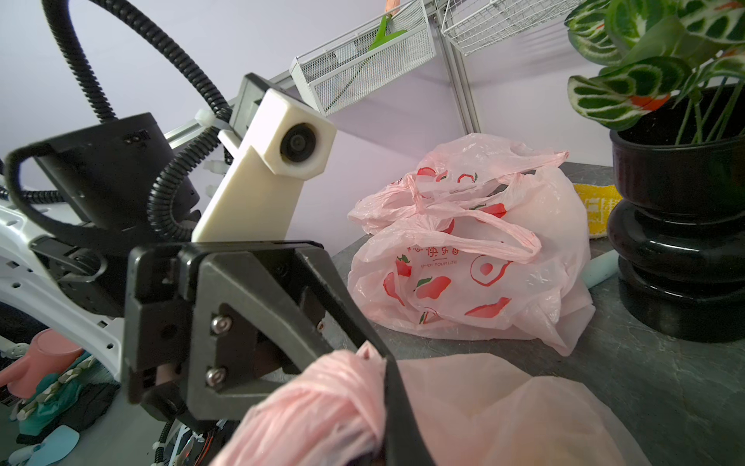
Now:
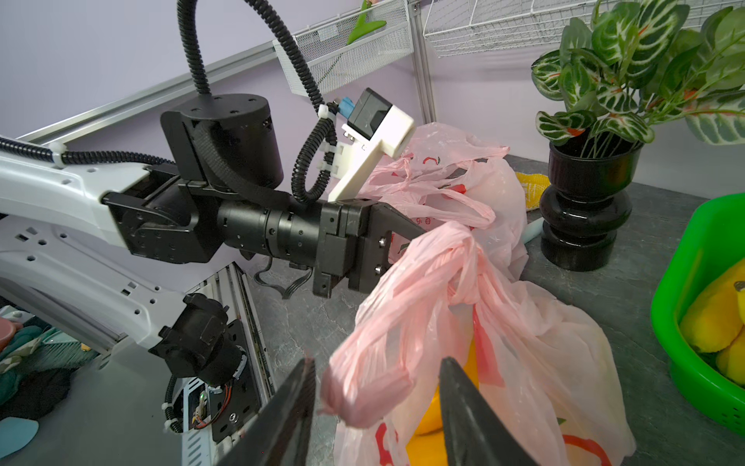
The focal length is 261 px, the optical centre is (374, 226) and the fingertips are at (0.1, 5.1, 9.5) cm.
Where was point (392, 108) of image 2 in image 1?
[267, 94]
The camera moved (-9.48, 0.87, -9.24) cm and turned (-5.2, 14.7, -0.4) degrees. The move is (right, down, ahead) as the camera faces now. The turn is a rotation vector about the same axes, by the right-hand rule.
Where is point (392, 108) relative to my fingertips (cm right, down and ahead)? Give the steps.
Match in image 1: (267, 94)
Lens distortion: small
Without the rotation = (267, 94) rotated by (5.2, -14.7, 0.4) degrees = (169, 36)
Shift in x = 169 - 392 = -223 px
Pixels from centre = 169 - 374 = -205 px
Depth = (focal length * move right - pixels from centre * move ahead) / shift = (261 * (-9.48) - (-205) * (-9.24)) / (-223) = (-2474.28 - 1894.2) / (-223) = -4368.48 / (-223) = 19.6 cm
Right of the camera ≈ 1.3 cm
Down from the camera ≈ -8.2 cm
From the fingertips = (right, down, depth) - fingertips = (1.3, -8.2, 19.6) - (0.1, 5.1, 9.5) = (1.2, -13.3, 10.1) cm
Between the fingers? no
